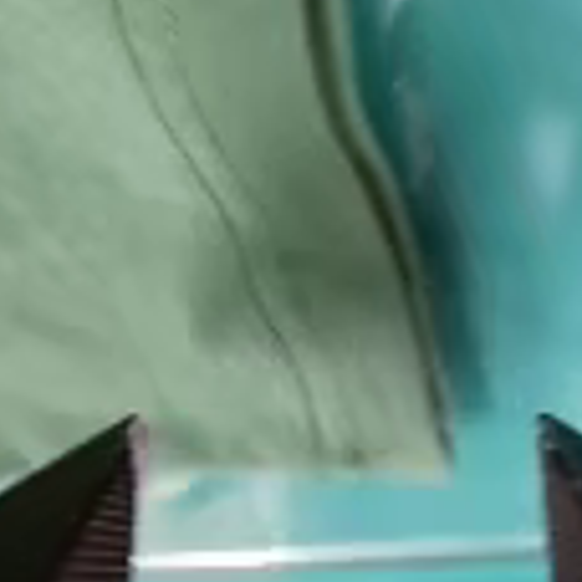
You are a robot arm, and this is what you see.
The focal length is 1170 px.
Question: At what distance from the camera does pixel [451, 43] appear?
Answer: 14.6 cm.

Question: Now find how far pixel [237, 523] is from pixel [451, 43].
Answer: 10.6 cm.

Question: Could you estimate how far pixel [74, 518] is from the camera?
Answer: 13.5 cm.

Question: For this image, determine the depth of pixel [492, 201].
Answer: 16.2 cm.

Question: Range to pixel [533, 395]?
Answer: 18.7 cm.

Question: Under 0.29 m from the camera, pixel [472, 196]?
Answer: Yes.

